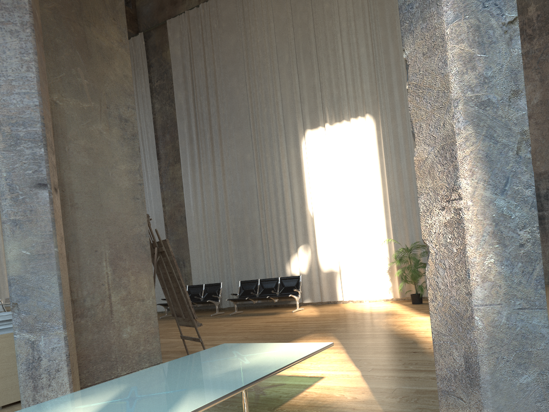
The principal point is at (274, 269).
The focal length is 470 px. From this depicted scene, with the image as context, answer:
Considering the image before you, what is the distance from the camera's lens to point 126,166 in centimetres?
479

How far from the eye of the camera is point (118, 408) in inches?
83.4

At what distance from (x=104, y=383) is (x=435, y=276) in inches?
75.0

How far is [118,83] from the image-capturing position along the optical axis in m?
4.79

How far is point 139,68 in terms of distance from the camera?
14.6 metres

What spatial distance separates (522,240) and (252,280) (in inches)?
412

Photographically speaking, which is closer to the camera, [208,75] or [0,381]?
[0,381]

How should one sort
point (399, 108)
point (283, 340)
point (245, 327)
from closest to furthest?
point (283, 340), point (245, 327), point (399, 108)

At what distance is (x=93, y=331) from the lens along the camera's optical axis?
4273 mm

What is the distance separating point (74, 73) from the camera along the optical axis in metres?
4.34

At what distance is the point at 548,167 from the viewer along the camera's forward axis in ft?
31.0

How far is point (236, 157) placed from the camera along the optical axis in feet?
42.6

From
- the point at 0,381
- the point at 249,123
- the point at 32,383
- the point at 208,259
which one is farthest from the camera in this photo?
the point at 208,259

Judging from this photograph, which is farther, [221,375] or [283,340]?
[283,340]

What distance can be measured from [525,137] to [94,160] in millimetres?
3798

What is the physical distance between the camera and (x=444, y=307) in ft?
6.22

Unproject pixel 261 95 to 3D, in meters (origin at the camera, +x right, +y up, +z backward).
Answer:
(-0.33, 4.62, -12.47)

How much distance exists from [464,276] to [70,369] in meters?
2.63

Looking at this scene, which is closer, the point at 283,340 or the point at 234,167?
the point at 283,340

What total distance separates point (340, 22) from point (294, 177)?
378cm

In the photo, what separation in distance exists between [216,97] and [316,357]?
32.4 feet

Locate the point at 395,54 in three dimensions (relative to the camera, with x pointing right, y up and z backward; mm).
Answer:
(2752, 4876, -10676)

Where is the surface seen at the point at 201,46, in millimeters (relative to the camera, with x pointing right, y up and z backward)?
(-2075, 6330, -13361)
